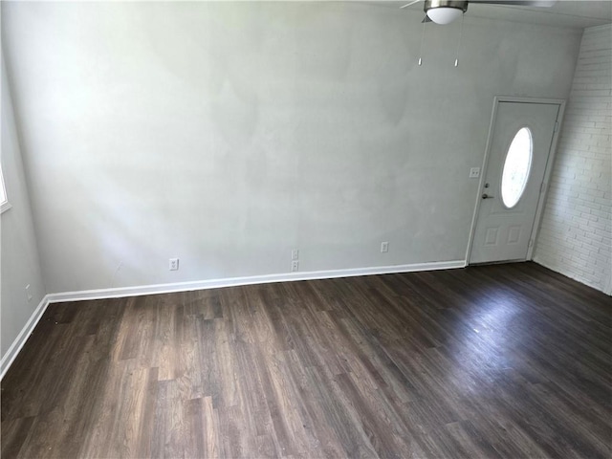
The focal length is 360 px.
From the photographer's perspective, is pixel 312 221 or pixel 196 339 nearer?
pixel 196 339

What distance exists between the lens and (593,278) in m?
4.19

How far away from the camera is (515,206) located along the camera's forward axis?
4582 mm

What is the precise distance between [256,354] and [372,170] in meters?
2.24

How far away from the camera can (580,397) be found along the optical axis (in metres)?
2.48

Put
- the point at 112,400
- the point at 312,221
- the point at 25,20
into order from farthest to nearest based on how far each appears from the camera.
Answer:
1. the point at 312,221
2. the point at 25,20
3. the point at 112,400

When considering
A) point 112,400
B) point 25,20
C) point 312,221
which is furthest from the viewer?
point 312,221

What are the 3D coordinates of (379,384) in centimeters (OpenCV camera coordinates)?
(51, 109, 252)

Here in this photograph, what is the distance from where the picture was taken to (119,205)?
3285 millimetres

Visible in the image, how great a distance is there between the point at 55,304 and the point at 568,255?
224 inches

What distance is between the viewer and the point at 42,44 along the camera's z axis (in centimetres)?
279

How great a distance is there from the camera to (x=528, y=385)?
2576mm

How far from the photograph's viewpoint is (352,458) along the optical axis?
1971 mm

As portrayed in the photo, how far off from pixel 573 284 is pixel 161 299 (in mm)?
4635

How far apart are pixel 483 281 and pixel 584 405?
191 centimetres

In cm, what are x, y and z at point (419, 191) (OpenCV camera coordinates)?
(130, -43, 411)

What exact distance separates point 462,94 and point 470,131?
1.41ft

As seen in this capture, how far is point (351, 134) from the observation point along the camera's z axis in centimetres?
371

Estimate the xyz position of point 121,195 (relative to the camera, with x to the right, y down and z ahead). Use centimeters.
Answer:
(-168, -31, 327)

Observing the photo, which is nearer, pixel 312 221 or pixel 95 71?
pixel 95 71

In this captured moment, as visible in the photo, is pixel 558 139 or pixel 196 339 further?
pixel 558 139

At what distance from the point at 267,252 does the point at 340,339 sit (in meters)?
1.28

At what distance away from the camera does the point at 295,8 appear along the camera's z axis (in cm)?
324
